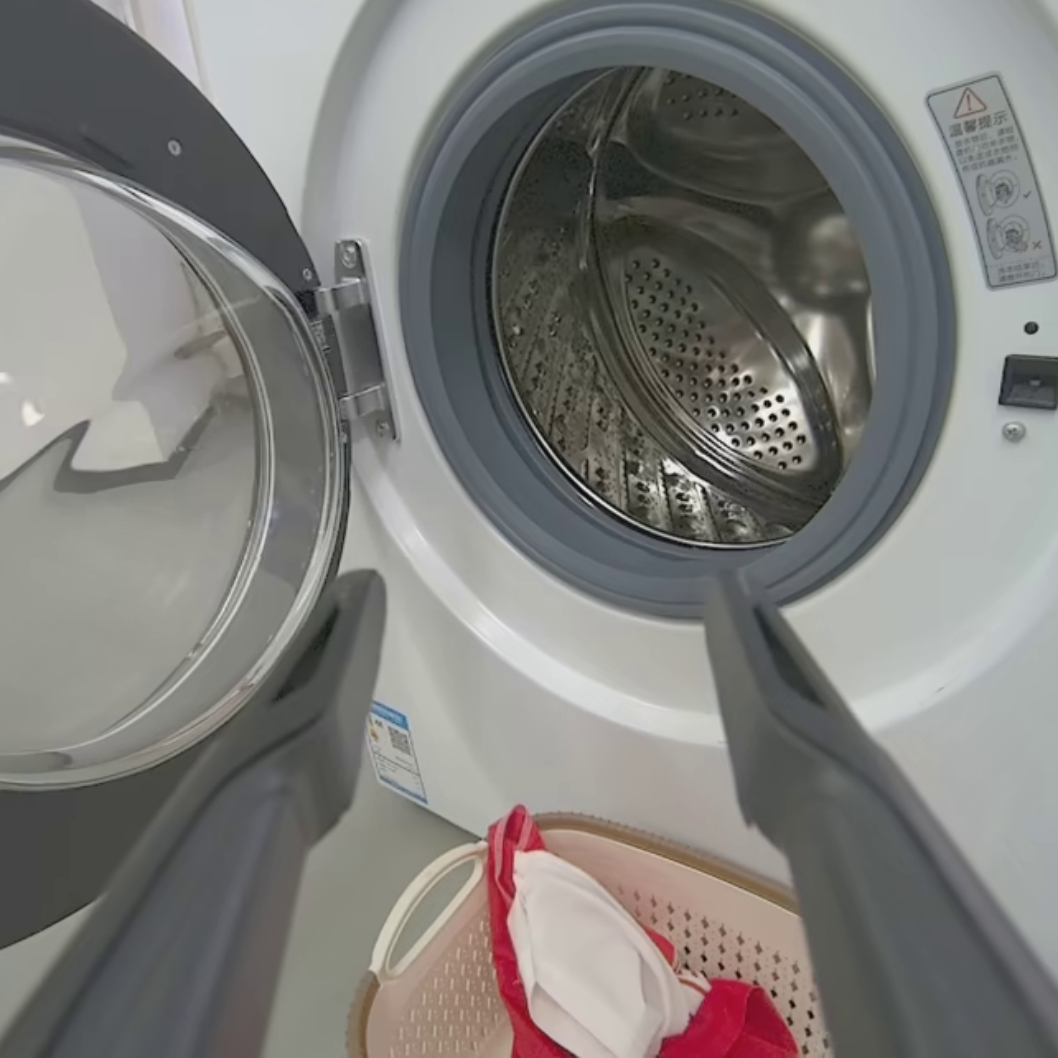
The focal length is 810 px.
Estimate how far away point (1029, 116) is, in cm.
28.9
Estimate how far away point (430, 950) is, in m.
0.48
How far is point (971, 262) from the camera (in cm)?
32.1
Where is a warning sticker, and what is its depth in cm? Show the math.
Position in the image: (994, 182)
Endpoints: (962, 83), (1029, 282)
Apparent size = √((1029 - 962)² + (282 - 83)²) = 210 px
Actual size ≈ 8.0 cm
Distance = focal length × actual size / apparent size = 810 × 8.0 / 210 = 30.9 cm
